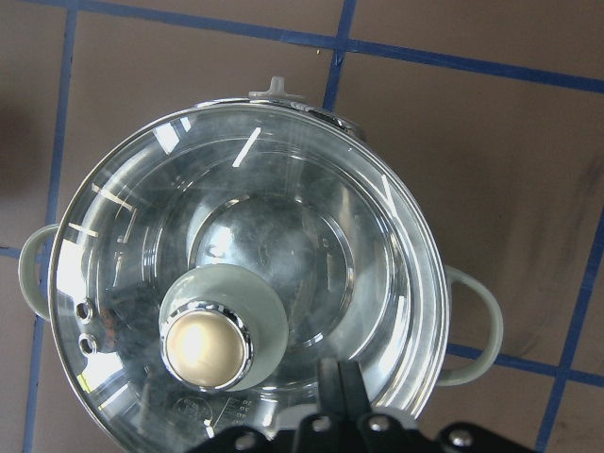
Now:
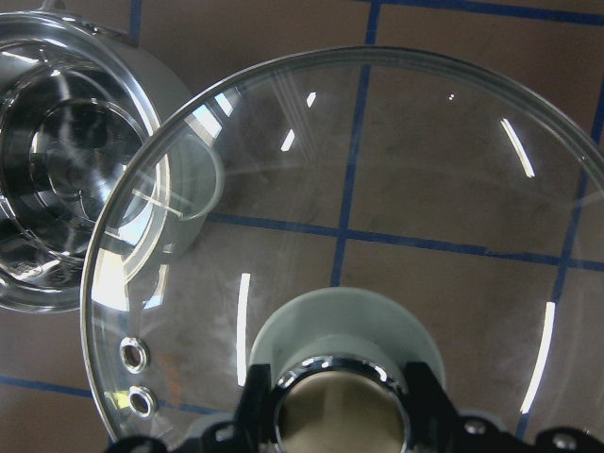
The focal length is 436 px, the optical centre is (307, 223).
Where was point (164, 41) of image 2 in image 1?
[366, 124]
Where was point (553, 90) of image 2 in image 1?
out of view
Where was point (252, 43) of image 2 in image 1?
[478, 135]
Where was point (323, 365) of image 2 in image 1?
moved
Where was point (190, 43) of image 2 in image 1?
[398, 129]
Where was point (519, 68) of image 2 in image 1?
out of view
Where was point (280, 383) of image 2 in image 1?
moved
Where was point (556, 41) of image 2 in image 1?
out of view
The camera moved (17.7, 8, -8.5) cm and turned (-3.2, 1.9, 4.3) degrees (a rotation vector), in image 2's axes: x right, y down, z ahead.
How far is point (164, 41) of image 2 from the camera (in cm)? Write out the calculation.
Match in image 1: (366, 124)
Lens distortion: small
Corrected for the turn = (366, 124) rotated by (3.2, -1.9, -4.3) degrees = (344, 95)
Disparity in x = 344 - 164 = 180 px
Pixels from centre = 344 - 307 = 37 px
Depth = (focal length * move right - pixels from centre * move ahead) / disparity = (436 * 17.7 - 37 * (-8.5)) / 180 = (7717.2 - (-314.5)) / 180 = 8031.7 / 180 = 44.6 cm
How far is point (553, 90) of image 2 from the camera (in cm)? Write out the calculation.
Match in image 1: out of view, so can't triangulate
Estimated depth: about 42.7 cm
